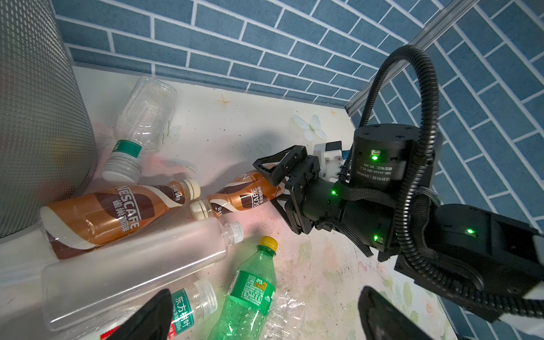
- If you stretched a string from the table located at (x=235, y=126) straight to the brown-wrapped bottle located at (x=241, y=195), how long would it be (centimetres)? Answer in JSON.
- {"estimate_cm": 18.2}
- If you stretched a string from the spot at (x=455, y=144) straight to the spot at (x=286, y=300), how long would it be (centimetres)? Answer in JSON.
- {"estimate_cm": 57.3}
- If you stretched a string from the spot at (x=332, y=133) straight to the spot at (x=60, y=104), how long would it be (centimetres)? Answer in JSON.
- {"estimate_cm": 57.3}
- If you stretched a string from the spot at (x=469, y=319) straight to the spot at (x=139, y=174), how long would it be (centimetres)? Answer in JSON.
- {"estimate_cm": 83.9}
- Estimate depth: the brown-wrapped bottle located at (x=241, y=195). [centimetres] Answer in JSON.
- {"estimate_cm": 30.3}
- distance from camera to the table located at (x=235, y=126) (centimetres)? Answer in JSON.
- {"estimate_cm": 42.0}
